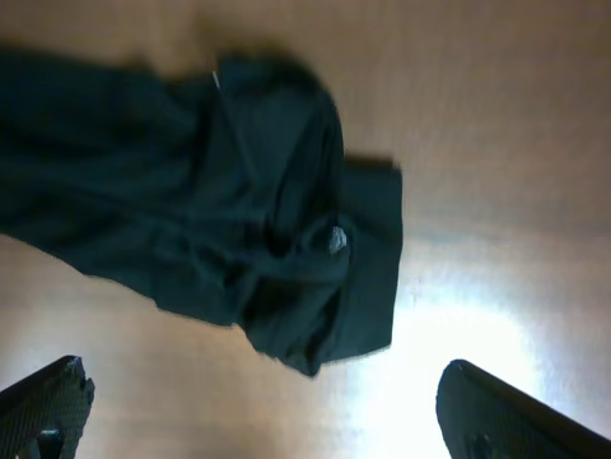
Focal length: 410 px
Which way should the end effector shift to line up with the black fabric at pixel [180, 185], left or right?
left
How far must I push the gripper forward so the fingertips line up with the black fabric at pixel [180, 185]? (in cm) Leave out the unit.
26
